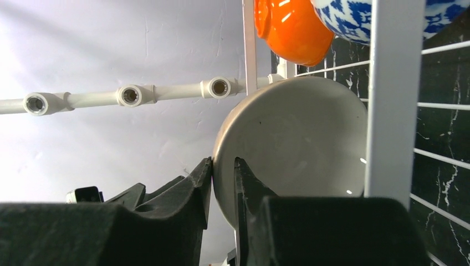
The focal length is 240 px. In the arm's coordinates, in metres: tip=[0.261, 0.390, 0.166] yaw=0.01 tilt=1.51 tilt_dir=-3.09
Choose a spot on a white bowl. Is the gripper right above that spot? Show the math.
White bowl: at (294, 128)
Spot straight below the gripper: (228, 163)
Offset right in the picture ≈ -0.029 m (measured parallel to the ground, though from here the point appears right of the landing spot)
Offset up in the picture ≈ -0.005 m (measured parallel to the ground, though from here the point appears above the landing spot)
Picture right, in the arm's axes = (cos(yaw), sin(yaw)) = (cos(0.01), sin(0.01)) = (1.000, 0.010)
Picture up, in the arm's axes = (-sin(yaw), cos(yaw)) = (-0.010, 1.000)
Move = offset right × picture right + offset up × picture up = -0.029 × (1.000, 0.010) + (-0.005) × (-0.010, 1.000) = (-0.029, -0.005) m
Target = tip + move = (0.261, 0.390) + (-0.029, -0.005) = (0.232, 0.385) m
Length of the move = √((-0.029)² + (-0.005)²) = 0.029 m
Lined up (within 0.02 m)? 0.029 ≥ 0.02, so no
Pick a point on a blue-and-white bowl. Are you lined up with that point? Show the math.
Blue-and-white bowl: at (343, 15)
Spot straight below the gripper: (228, 163)
Offset right in the picture ≈ -0.041 m (measured parallel to the ground, though from here the point appears right of the landing spot)
Offset up in the picture ≈ 0.070 m
Picture right, in the arm's axes = (cos(yaw), sin(yaw)) = (cos(0.01), sin(0.01)) = (1.000, 0.010)
Picture up, in the arm's axes = (-sin(yaw), cos(yaw)) = (-0.010, 1.000)
Move = offset right × picture right + offset up × picture up = -0.041 × (1.000, 0.010) + 0.070 × (-0.010, 1.000) = (-0.042, 0.070) m
Target = tip + move = (0.261, 0.390) + (-0.042, 0.070) = (0.219, 0.460) m
Length of the move = √((-0.042)² + 0.070²) = 0.082 m
Lined up (within 0.02 m)? 0.082 ≥ 0.02, so no
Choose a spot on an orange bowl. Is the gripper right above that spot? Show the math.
Orange bowl: at (294, 32)
Spot straight below the gripper: (228, 163)
Offset right in the picture ≈ -0.120 m (measured parallel to the ground, though from here the point appears right of the landing spot)
Offset up in the picture ≈ 0.016 m
Picture right, in the arm's axes = (cos(yaw), sin(yaw)) = (cos(0.01), sin(0.01)) = (1.000, 0.010)
Picture up, in the arm's axes = (-sin(yaw), cos(yaw)) = (-0.010, 1.000)
Move = offset right × picture right + offset up × picture up = -0.120 × (1.000, 0.010) + 0.016 × (-0.010, 1.000) = (-0.120, 0.015) m
Target = tip + move = (0.261, 0.390) + (-0.120, 0.015) = (0.141, 0.405) m
Length of the move = √((-0.120)² + 0.015²) = 0.121 m
Lined up (within 0.02 m)? 0.121 ≥ 0.02, so no
